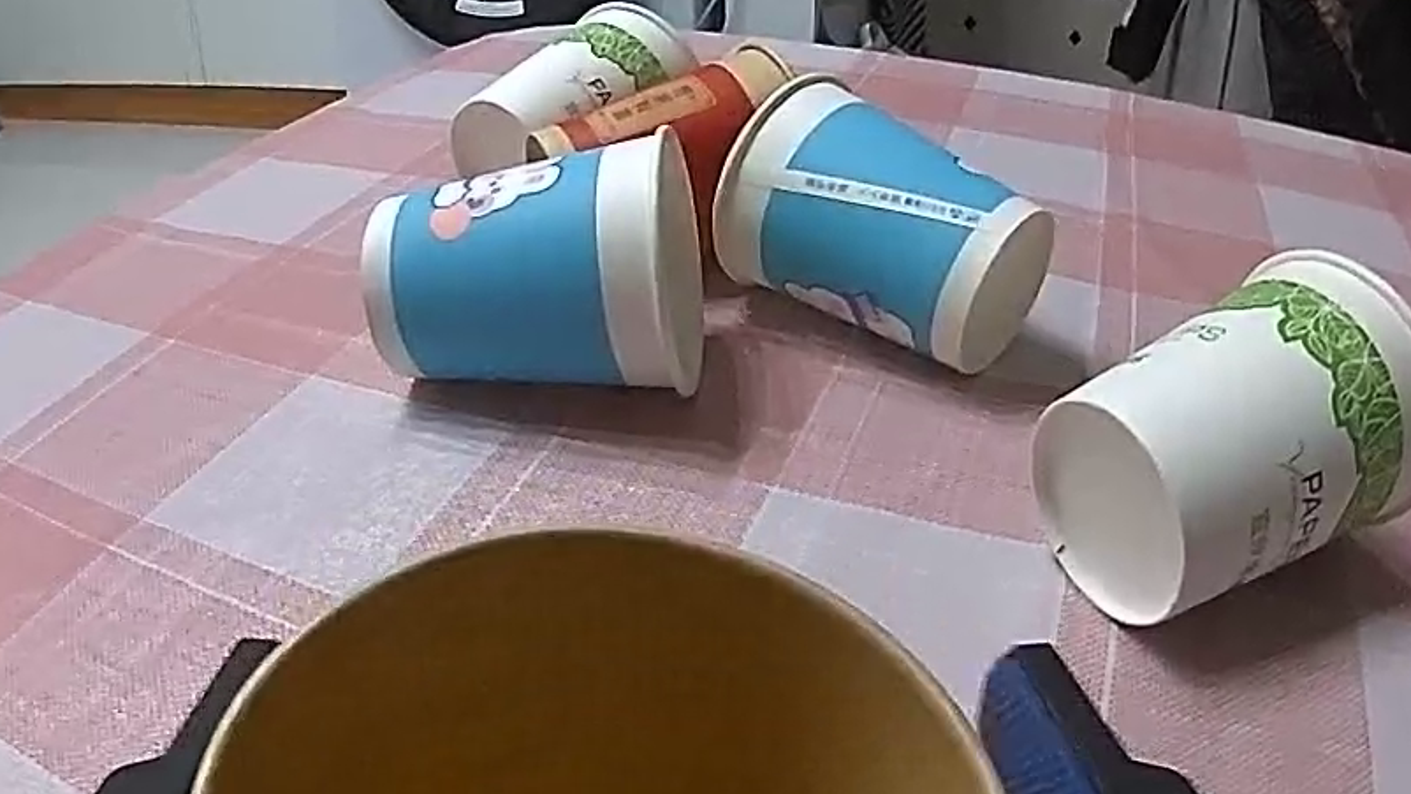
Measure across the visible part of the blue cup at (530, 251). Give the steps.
True size ≈ 5.7 cm
Opposite edges: (528, 165), (535, 381)
Apparent size = √((535 - 528)² + (381 - 165)²) = 216 px
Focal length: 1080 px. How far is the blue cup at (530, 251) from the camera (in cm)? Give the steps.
Depth = focal length × true size / apparent size = 1080 × 5.7 / 216 = 28.5 cm
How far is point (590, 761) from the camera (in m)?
0.123
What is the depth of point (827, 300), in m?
0.316
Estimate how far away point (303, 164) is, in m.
0.479
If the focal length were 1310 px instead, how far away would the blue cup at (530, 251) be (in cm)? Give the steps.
Depth = focal length × true size / apparent size = 1310 × 5.7 / 216 = 34.6 cm
